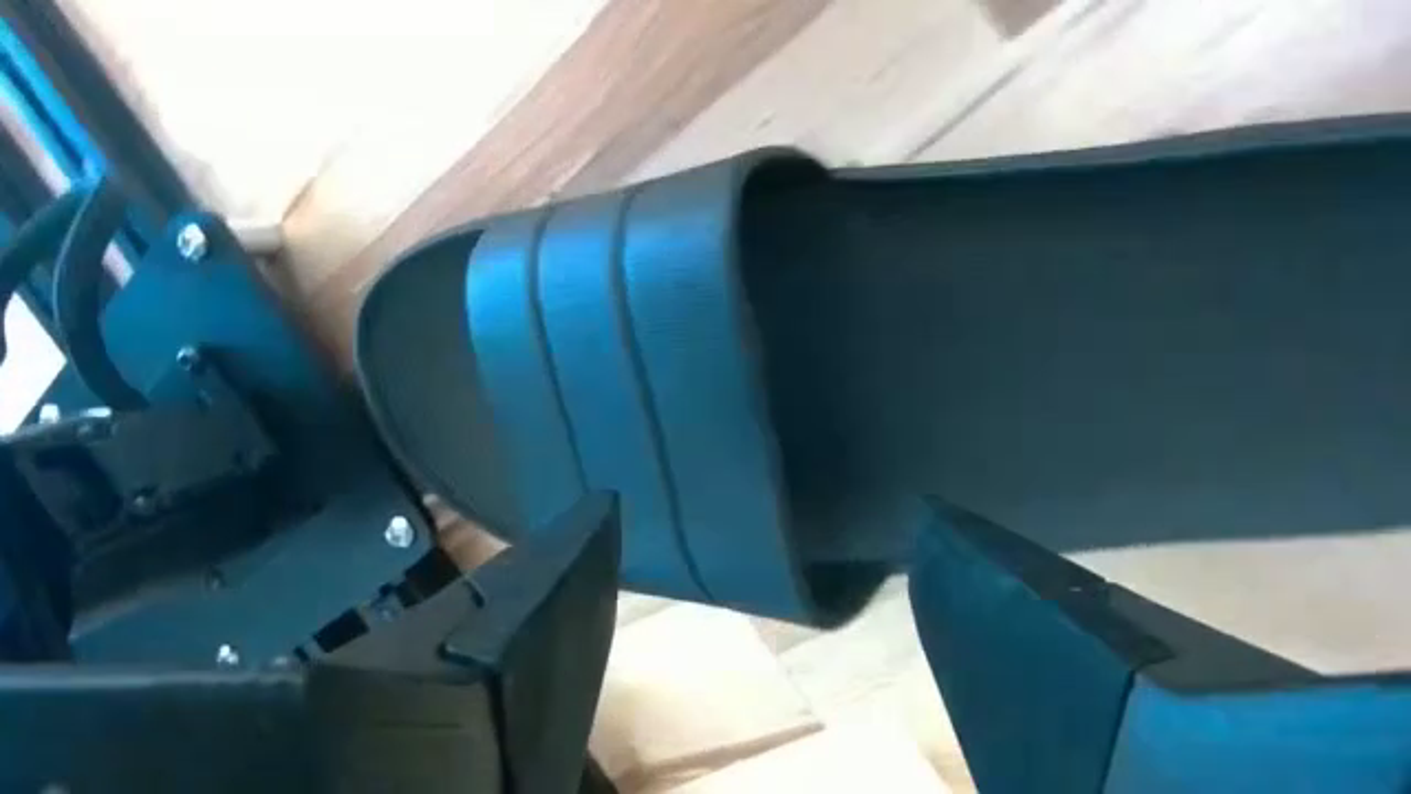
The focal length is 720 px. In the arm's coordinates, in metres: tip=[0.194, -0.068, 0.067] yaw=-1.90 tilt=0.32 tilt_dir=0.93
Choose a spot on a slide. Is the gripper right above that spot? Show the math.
Slide: at (885, 378)
Going straight down, the gripper lands at: (835, 422)
Offset right in the image ≈ 0.010 m
Offset up in the image ≈ 0.012 m
Image right, in the arm's axes = (cos(yaw), sin(yaw)) = (cos(-1.90), sin(-1.90)) = (-0.323, -0.946)
Image up, in the arm's axes = (-sin(yaw), cos(yaw)) = (0.946, -0.323)
Move = offset right × image right + offset up × image up = 0.010 × (-0.323, -0.946) + 0.012 × (0.946, -0.323) = (0.008, -0.013) m
New position = tip + move = (0.194, -0.068) + (0.008, -0.013) = (0.202, -0.081) m
Distance to move = √(0.008² + (-0.013)²) = 0.015 m
Lined up (within 0.02 m)? 0.015 < 0.02, so yes
